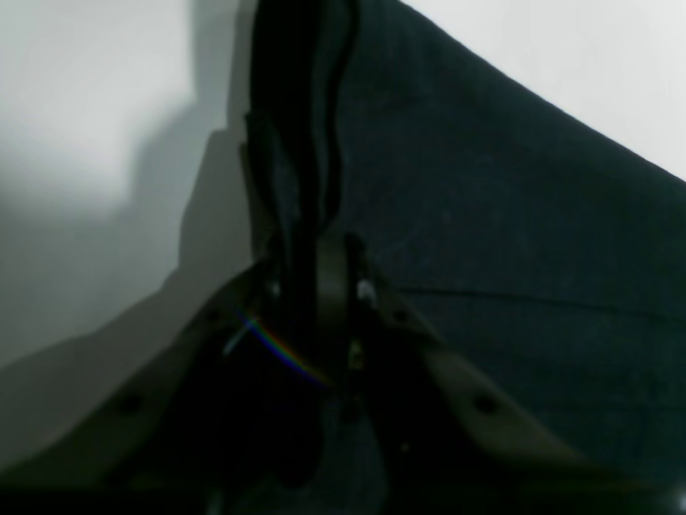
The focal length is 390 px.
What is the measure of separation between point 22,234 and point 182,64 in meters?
0.069

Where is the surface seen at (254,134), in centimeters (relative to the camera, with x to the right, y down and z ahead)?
(-2.8, -3.9, 12.1)

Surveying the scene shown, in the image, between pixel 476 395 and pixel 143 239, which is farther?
pixel 143 239

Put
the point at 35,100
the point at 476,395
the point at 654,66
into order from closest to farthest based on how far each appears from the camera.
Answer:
the point at 476,395 → the point at 35,100 → the point at 654,66

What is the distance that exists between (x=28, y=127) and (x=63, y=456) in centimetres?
9.6

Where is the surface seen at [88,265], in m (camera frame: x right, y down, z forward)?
(-0.075, 0.002, 0.107)

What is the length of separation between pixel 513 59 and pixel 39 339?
19.8 centimetres

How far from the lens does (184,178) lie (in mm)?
118

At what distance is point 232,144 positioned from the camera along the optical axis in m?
0.122

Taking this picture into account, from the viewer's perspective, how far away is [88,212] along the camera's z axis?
0.107 metres

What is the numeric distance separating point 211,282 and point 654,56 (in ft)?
0.803

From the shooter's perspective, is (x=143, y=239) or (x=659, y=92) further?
(x=659, y=92)

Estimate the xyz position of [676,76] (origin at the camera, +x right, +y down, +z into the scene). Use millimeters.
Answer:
(174, -95, 216)

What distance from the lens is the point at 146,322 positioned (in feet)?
0.377

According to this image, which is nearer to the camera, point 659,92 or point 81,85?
point 81,85

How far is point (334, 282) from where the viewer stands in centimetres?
9.9

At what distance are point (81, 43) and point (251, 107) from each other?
0.052 meters

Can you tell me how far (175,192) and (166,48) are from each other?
0.146 feet

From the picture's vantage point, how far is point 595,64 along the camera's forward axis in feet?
0.632

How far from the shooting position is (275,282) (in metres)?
0.097

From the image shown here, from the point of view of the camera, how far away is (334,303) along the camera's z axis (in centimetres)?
9.8

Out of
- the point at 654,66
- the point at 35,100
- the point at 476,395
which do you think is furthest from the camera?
the point at 654,66

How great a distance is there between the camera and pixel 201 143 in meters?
0.120
